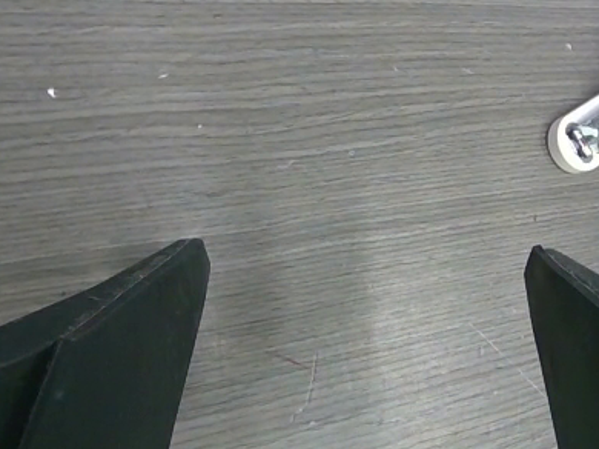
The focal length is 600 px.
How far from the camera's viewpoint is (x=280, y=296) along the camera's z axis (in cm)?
22.1

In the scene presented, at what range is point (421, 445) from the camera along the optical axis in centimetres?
22.9

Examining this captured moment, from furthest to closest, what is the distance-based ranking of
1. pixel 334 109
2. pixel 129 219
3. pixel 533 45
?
pixel 533 45 > pixel 334 109 > pixel 129 219

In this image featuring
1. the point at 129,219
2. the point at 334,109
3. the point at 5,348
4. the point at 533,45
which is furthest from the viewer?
the point at 533,45

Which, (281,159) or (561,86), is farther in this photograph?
(561,86)

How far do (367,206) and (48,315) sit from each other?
15.1 cm

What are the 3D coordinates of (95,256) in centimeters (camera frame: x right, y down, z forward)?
(-6.6, 1.0, 20.7)

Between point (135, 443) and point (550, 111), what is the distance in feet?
0.749

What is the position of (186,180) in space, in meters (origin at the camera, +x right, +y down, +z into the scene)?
(-0.039, -0.016, 0.217)

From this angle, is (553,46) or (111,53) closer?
(111,53)

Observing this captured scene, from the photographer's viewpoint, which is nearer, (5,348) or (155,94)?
(5,348)

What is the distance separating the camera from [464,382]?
0.236 meters

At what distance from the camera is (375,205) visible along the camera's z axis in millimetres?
236

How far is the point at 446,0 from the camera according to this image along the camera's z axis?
0.841 ft

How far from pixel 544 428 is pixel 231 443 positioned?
0.421ft

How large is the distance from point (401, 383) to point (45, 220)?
13.8cm

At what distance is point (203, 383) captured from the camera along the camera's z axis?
211 millimetres

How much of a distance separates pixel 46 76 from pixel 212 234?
7.6cm

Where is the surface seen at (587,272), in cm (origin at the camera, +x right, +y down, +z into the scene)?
(5.8, 1.0, 11.5)

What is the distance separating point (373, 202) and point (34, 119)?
4.82 inches

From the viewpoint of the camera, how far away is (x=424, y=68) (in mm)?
249

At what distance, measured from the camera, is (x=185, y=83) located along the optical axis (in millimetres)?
221

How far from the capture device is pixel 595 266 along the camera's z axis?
0.260 metres
